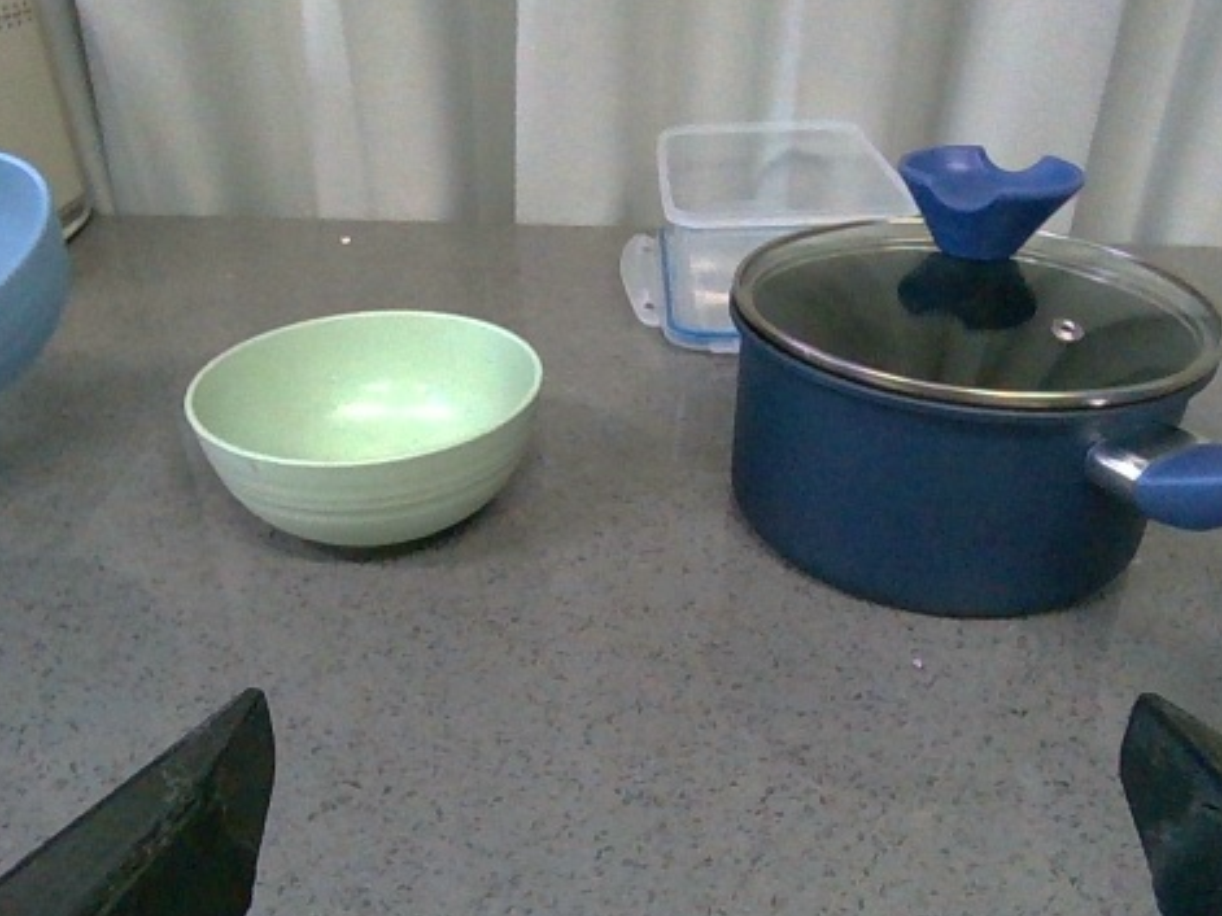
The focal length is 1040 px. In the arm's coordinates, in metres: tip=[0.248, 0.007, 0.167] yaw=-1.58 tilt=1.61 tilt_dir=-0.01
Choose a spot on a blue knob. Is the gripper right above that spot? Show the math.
Blue knob: at (982, 208)
Going straight down, the gripper lands: below the image
Error right in the image ≈ 0.118 m
Error up in the image ≈ 0.263 m
Image right, in the arm's axes = (cos(yaw), sin(yaw)) = (cos(-1.58), sin(-1.58)) = (-0.009, -1.000)
Image up, in the arm's axes = (-sin(yaw), cos(yaw)) = (1.000, -0.009)
Move = error right × image right + error up × image up = 0.118 × (-0.009, -1.000) + 0.263 × (1.000, -0.009) = (0.262, -0.120) m
Target = tip + move = (0.248, 0.007) + (0.262, -0.120) = (0.510, -0.113) m
Distance to move = √(0.262² + (-0.120)²) = 0.288 m
Lined up (within 0.02 m)? 0.288 ≥ 0.02, so no
